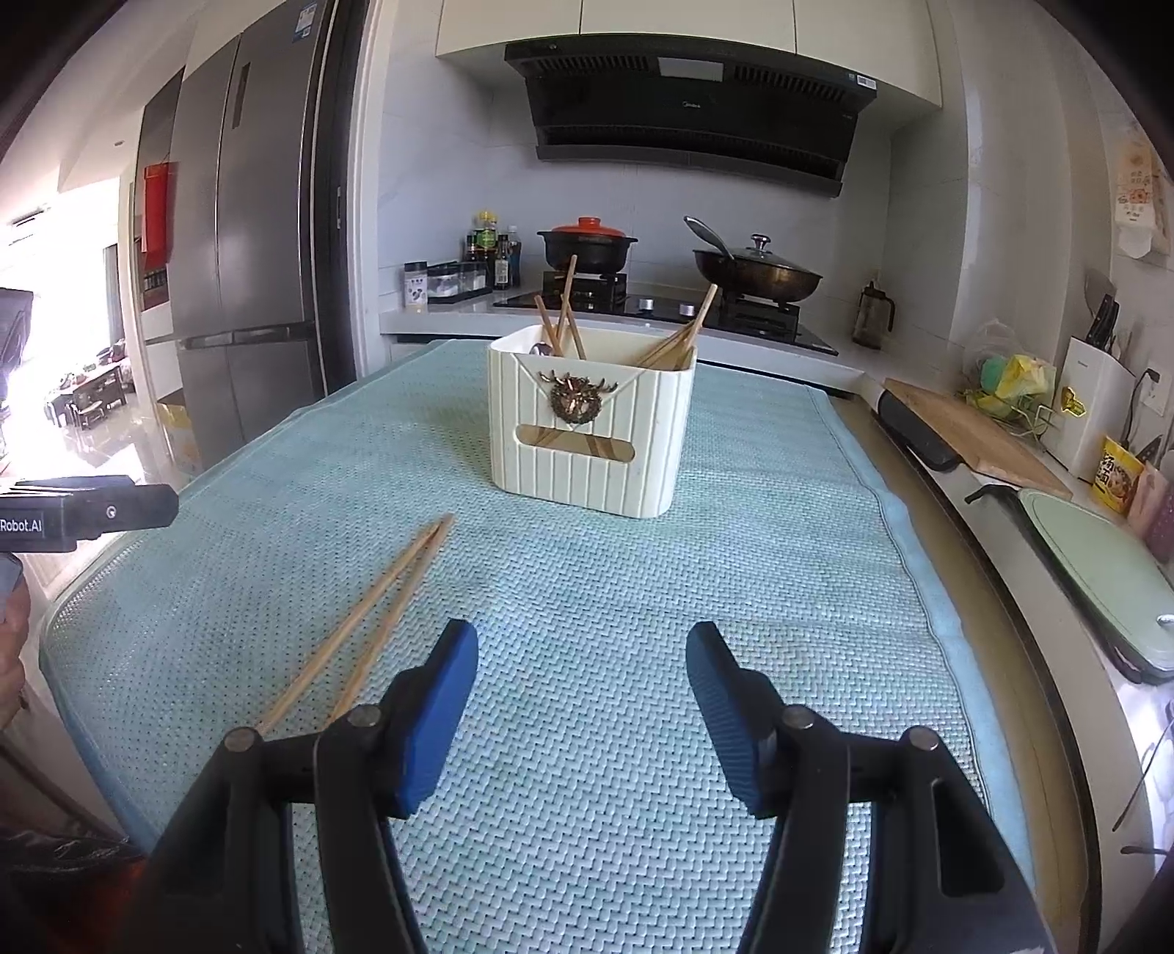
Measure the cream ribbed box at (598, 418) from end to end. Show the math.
True size ≈ 15.4 cm
Edge pixels: (489, 399), (684, 433)
Apparent size = sqrt((684 - 489)^2 + (433 - 399)^2) = 198 px
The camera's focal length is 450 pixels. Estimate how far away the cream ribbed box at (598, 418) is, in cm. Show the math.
Distance = focal length * true size / apparent size = 450 * 15.4 / 198 = 35.0 cm
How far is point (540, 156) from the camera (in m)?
1.032
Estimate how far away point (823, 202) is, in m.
0.961
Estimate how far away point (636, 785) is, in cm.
18.2
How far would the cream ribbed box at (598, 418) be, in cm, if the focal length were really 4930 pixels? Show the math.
Distance = focal length * true size / apparent size = 4930 * 15.4 / 198 = 383.4 cm
